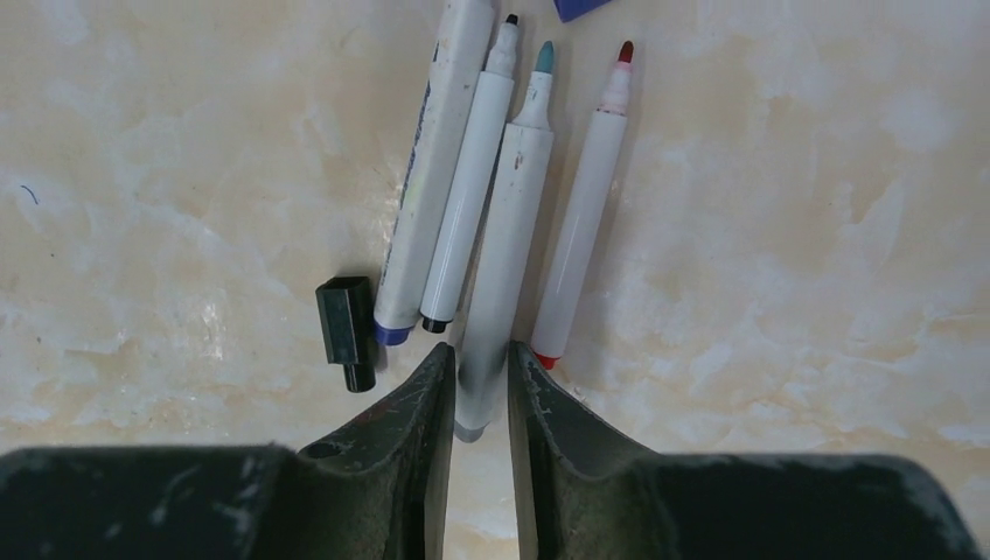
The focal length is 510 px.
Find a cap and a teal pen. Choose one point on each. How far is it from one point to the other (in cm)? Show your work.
Cap: at (346, 330), depth ≈ 14.4 cm
Teal pen: at (511, 233), depth ≈ 13.4 cm
Offset in the image plane ≈ 5.4 cm
Depth offset = 14.4 − 13.4 = 1.0 cm
Total distance = √(offset in the image plane² + depth offset²) = √(5.4² + 1.0²) = 5.5 cm
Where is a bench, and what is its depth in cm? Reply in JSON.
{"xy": [760, 291], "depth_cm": 14.2}
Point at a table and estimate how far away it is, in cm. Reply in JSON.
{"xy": [795, 291], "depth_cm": 14.1}
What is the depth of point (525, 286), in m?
0.147
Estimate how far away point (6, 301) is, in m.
0.164
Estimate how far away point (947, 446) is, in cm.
15.0
